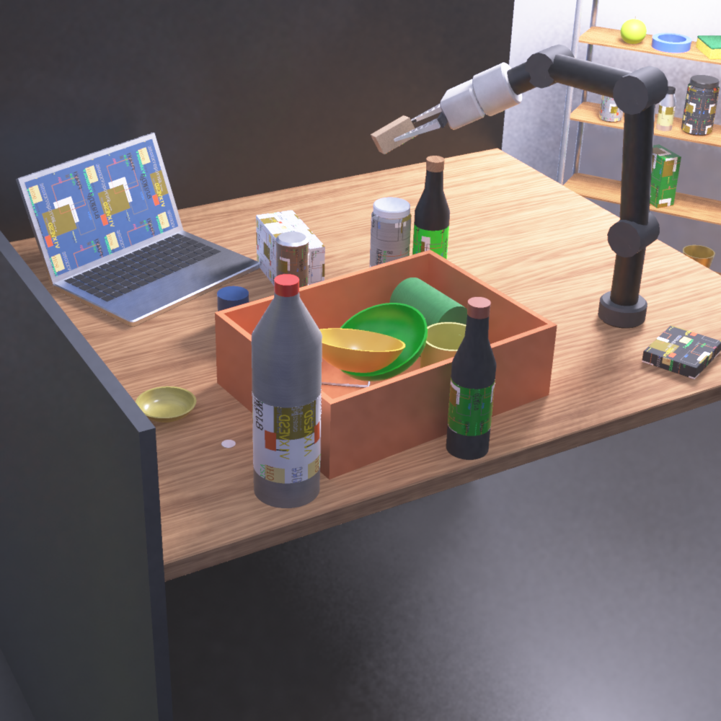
Q1. Can you tell if the hex key at column 346, row 384 is closer to the camera than the box at column 392, row 133? Answer yes or no.
A1. yes

Q2. Can you tell if the jar at column 389, row 231 is closer to the camera than the spot at column 613, row 56? Answer yes or no.
A2. yes

Q3. Can you tell if the bowl at column 358, row 357 is closer to the camera than the spot at column 201, row 664? Answer yes or no.
A3. yes

Q4. Can you tell if the spot at column 454, row 140 is closer to the camera than the spot at column 316, row 246? Answer yes or no.
A4. no

Q5. Compute the depth of the spot at column 291, row 694 in camera coordinates. (Unit: m) Answer in a sentence.
A5. It's about 2.63 m away.

